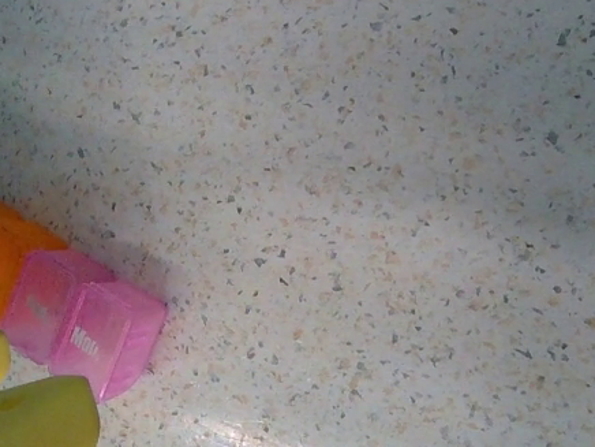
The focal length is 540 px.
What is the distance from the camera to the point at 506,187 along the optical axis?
0.544 feet

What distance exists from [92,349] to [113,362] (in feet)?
0.035

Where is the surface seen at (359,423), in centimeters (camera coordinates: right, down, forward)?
(2.2, 6.9, 18.5)

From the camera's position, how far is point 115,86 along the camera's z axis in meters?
0.232

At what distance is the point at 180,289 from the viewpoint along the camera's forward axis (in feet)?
0.710

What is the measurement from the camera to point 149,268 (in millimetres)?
223

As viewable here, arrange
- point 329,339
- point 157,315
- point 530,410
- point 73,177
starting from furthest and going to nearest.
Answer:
point 73,177
point 157,315
point 329,339
point 530,410

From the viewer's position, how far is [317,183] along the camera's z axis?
0.193 metres

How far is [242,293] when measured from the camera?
205 millimetres

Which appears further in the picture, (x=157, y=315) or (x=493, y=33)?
(x=157, y=315)

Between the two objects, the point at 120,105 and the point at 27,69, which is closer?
the point at 120,105

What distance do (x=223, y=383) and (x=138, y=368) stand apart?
3.4cm

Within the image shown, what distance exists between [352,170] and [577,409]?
0.344ft

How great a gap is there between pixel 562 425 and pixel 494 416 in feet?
0.067

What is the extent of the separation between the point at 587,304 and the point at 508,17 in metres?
0.095

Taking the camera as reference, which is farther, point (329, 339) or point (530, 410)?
point (329, 339)

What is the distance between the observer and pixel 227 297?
20.8cm

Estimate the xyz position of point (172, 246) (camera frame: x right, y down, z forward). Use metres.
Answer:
(-0.049, 0.009, 0.218)

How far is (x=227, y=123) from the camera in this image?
0.685ft

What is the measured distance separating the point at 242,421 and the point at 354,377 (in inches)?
1.90

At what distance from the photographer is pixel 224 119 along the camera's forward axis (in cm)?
21.0

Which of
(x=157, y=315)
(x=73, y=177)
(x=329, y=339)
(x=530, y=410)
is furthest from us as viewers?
(x=73, y=177)

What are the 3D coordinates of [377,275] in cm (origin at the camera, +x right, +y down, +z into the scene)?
(2.8, 1.8, 18.3)
